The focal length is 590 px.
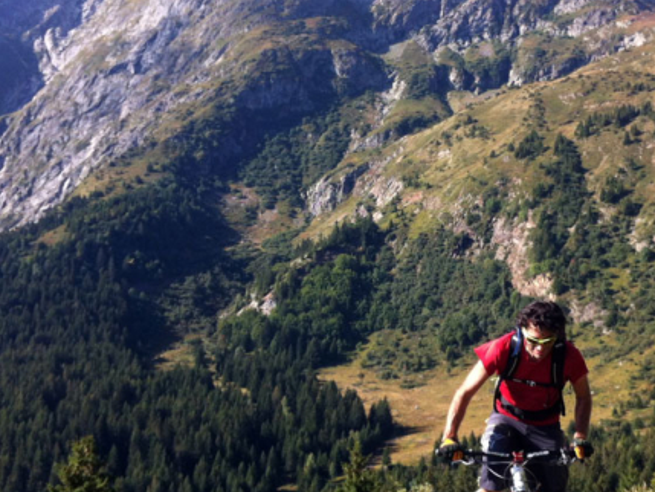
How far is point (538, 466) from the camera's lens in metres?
7.46

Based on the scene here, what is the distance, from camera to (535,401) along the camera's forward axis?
7736 millimetres

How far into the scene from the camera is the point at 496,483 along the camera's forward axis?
24.8 ft

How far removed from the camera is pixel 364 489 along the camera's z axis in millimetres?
37606

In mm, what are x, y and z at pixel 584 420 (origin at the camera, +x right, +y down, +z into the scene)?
(3549, 2424, 7609)

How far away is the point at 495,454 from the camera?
7403mm

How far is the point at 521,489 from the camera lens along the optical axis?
707 cm

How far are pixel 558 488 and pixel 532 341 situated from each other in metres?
1.99

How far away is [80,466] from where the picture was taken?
2899 cm

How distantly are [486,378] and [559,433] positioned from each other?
63.7 inches

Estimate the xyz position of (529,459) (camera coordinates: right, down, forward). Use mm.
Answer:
(2563, 2706, 7057)

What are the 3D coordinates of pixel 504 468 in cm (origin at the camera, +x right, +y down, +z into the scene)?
(241, 301, 758)

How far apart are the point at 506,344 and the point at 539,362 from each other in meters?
0.53

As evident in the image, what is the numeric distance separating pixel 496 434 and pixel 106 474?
26020mm

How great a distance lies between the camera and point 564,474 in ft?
24.1

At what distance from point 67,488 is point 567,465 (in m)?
26.8

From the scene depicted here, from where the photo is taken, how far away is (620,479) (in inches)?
2724
